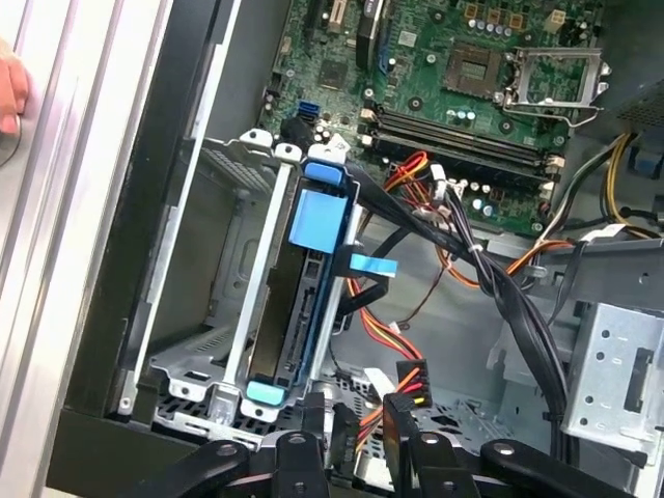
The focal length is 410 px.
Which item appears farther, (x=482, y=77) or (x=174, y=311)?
(x=482, y=77)

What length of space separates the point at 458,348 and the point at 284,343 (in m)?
0.200

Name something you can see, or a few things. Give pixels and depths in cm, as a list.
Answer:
- disk (303, 312): 19.7 cm
- black connector (405, 369): 21.3 cm

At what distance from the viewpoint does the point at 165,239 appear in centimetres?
18.5

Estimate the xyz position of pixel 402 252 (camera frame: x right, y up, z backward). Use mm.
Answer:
(61, 1, -348)

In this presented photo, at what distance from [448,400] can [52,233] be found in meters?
0.372

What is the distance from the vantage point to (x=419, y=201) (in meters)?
0.278

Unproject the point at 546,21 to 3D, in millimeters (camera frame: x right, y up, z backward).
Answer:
(176, 189, -330)

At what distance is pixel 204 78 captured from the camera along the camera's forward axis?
0.185m

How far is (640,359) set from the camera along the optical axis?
0.594 feet

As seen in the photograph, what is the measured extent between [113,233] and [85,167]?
23.1cm

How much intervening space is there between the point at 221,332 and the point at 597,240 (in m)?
0.261

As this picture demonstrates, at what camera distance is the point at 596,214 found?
1.098ft

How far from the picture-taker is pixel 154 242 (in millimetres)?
181

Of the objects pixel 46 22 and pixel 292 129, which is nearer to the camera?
pixel 292 129

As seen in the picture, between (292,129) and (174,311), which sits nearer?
(174,311)

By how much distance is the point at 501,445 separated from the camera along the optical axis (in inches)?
4.35

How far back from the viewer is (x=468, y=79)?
332 mm
